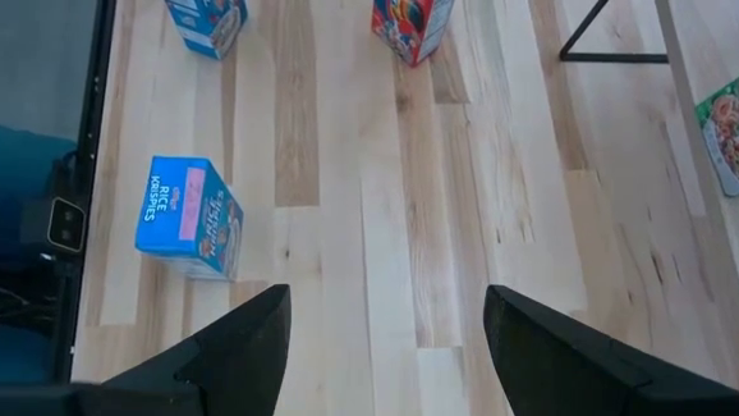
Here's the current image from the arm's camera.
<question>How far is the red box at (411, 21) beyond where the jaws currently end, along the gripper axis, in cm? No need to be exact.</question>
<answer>Around 38 centimetres.</answer>
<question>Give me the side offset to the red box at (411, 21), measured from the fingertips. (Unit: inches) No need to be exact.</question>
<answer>2 inches to the right.</answer>
